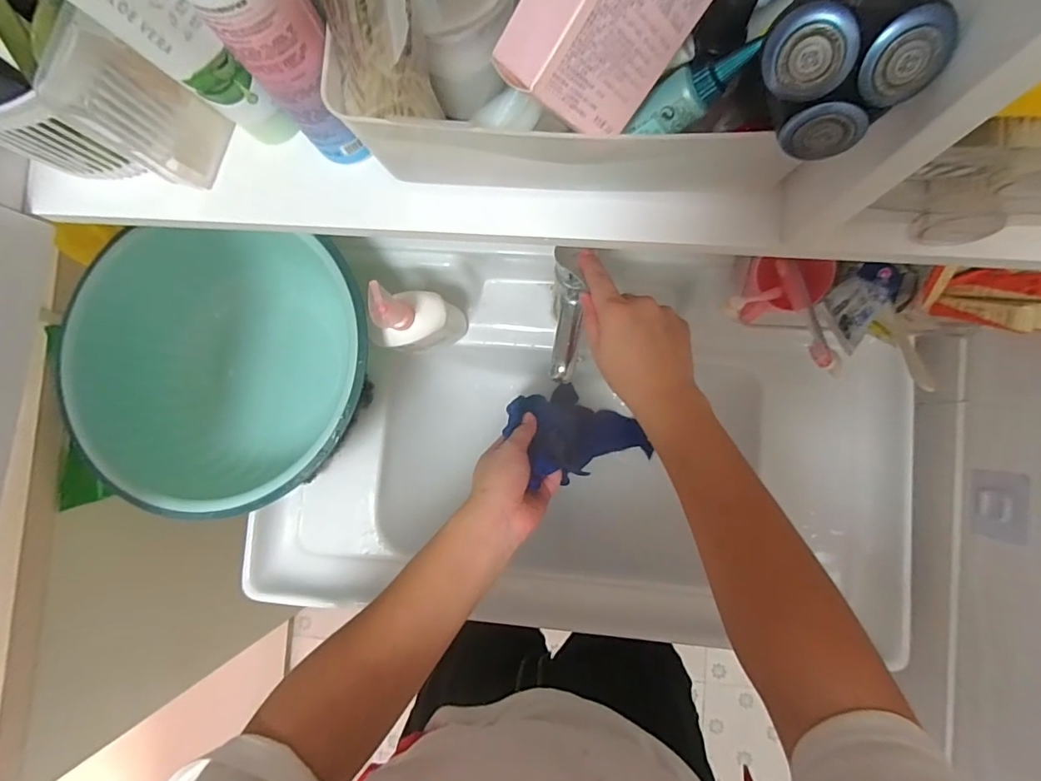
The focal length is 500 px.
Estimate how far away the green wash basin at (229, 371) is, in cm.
59.7
